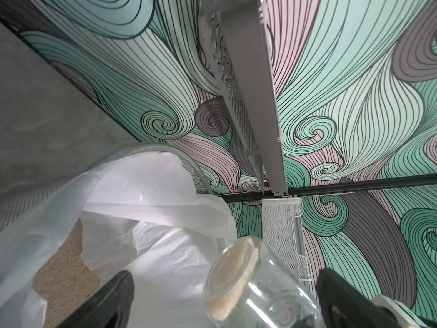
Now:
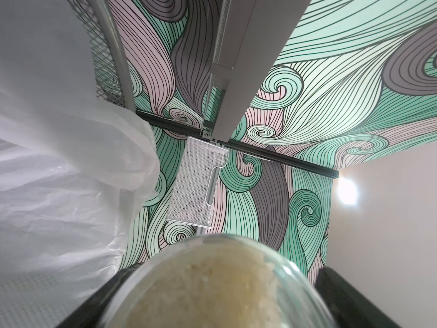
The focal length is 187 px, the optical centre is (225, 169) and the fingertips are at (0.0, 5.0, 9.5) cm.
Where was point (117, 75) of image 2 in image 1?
[200, 179]
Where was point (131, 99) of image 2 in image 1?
[209, 188]
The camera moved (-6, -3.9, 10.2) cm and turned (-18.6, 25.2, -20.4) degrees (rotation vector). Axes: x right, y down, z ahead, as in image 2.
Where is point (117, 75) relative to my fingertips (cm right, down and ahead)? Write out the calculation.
Same point in image 1: (200, 179)
Lens distortion: small, but non-square pixels can throw off triangulation
Estimated depth ≈ 11.9 cm
Right of the camera ≈ -6.9 cm
Down from the camera ≈ -5.6 cm
Offset = (right, down, depth) - fingertips = (-6.9, -5.6, 11.9) - (0.0, 5.0, 9.5) = (-6.9, -10.6, 2.4) cm
Would the fingertips close on that exact spot? no
